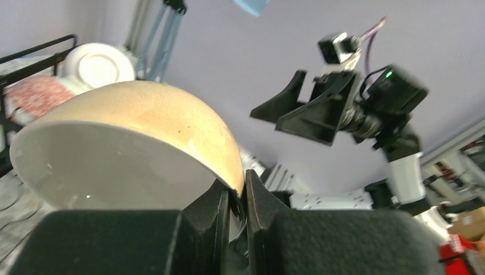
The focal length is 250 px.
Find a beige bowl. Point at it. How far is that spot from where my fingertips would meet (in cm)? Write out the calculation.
Where the fingertips would meet: at (240, 171), depth ≈ 14.9 cm
Beige bowl: at (132, 148), depth ≈ 17.0 cm
Ahead = object depth - fingertip depth = 17.0 - 14.9 = 2.1 cm
Right of the fingertips ≈ -7.5 cm
Down from the fingertips ≈ -1.3 cm
Distance = √(ahead² + right² + down²) = √(2.1² + (-7.5)² + (-1.3)²) = 7.9 cm
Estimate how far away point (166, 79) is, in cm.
93.4
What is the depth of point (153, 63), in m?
0.713
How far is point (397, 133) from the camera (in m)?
0.401
